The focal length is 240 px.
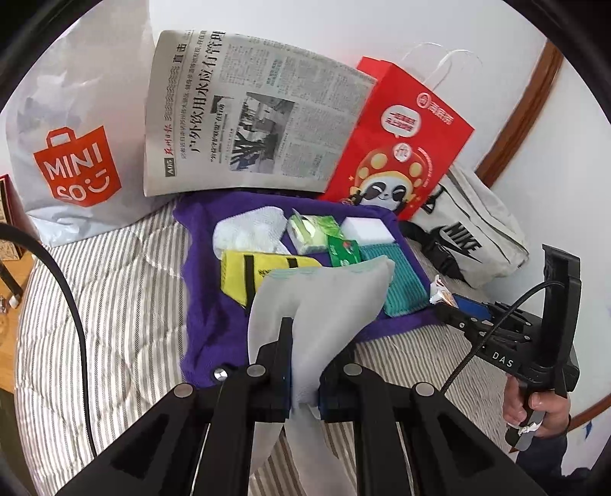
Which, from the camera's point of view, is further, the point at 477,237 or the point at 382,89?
the point at 477,237

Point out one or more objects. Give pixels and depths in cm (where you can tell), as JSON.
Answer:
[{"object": "newspaper", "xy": [244, 115], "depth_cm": 22.7}, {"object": "striped bedding", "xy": [115, 290], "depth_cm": 19.3}, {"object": "white MINISO bag", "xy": [73, 153]}]

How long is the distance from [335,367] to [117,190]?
259 millimetres

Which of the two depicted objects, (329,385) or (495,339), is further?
(495,339)

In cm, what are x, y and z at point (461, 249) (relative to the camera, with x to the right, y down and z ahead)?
(34.4, -3.3, 42.1)

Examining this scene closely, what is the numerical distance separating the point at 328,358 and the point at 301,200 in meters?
0.283

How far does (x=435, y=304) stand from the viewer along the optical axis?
0.696 feet

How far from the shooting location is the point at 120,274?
0.674ft

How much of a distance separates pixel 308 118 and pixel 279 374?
11.25 inches

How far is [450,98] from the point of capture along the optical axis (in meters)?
0.327

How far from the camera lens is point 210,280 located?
22.4 centimetres

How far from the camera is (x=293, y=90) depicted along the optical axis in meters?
0.221

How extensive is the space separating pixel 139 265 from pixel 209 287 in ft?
0.323

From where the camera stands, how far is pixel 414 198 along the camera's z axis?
16.29 inches

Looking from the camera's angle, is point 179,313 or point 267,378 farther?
point 179,313

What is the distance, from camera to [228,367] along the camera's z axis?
0.592 ft

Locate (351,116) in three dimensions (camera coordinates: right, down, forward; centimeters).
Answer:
(6.7, -20.0, 26.4)

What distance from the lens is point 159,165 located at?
0.181 meters
